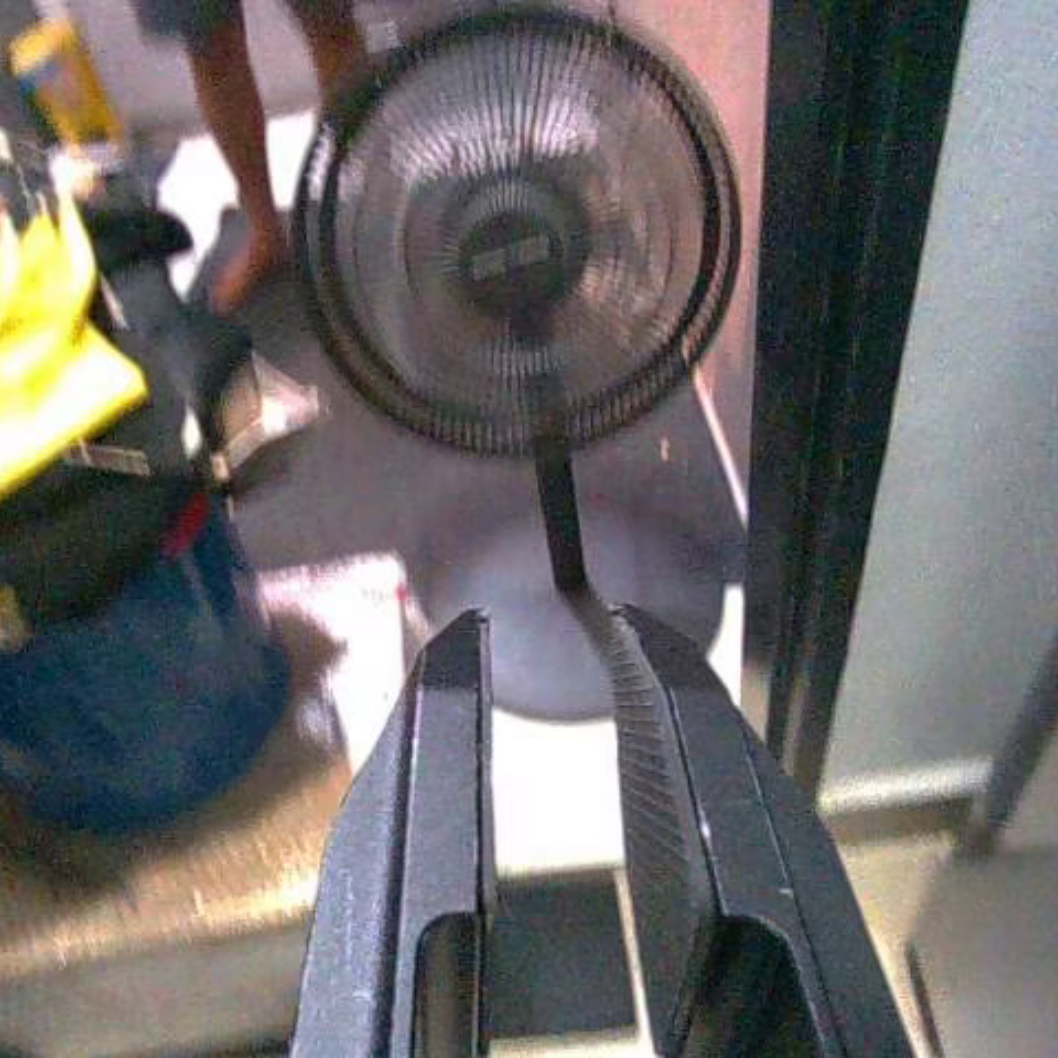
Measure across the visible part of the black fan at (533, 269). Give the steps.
Real size: about 33.2 cm
Opposite edges: (391, 415), (699, 100)
Size in pixels = sqrt((699 - 391)^2 + (415 - 100)^2) = 441 px
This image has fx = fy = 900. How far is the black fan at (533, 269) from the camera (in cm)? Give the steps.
Depth = focal length * real size / size in pixels = 900 * 33.2 / 441 = 67.8 cm
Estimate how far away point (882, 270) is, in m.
0.49
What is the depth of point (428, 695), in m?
0.09
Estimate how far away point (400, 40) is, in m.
0.64
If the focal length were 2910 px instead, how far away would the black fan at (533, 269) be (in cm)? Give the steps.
Depth = focal length * real size / size in pixels = 2910 * 33.2 / 441 = 219.1 cm
